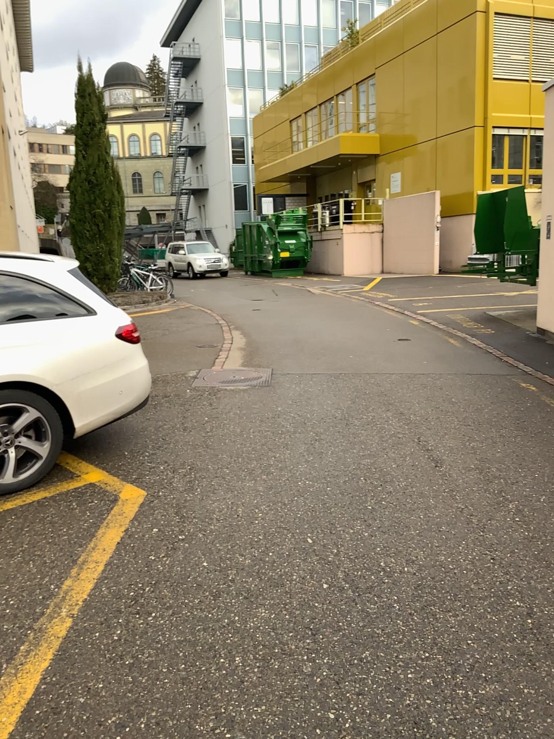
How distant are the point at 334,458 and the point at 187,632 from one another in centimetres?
198

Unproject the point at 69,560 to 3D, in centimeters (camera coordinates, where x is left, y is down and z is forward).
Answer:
(99, 96, 297)

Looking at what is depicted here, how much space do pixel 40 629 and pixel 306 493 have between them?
170 cm

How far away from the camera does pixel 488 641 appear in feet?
7.77

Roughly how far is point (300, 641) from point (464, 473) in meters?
1.96

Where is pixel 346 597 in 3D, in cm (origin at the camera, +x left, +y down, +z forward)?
(-30, 102, 266)

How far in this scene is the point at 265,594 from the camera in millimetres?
2689

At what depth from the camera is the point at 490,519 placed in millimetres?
3338

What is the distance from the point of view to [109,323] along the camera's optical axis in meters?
4.16

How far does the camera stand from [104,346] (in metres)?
4.12

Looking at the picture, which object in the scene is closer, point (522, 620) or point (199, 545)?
point (522, 620)

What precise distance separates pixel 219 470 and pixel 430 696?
2189 mm

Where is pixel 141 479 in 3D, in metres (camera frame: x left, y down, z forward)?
(0.86, 0.75, 3.94)

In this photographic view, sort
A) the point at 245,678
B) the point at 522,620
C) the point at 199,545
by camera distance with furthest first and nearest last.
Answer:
the point at 199,545
the point at 522,620
the point at 245,678

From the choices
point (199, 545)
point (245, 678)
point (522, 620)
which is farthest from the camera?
point (199, 545)

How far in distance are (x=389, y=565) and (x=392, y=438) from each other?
1785 millimetres

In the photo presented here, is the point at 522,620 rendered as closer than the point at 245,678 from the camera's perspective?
No

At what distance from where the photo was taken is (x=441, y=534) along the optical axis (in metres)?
3.19

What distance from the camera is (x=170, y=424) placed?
4.88 meters

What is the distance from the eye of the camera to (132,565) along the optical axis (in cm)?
292

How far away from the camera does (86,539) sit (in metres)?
3.16

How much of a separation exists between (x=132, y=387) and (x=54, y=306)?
2.49ft
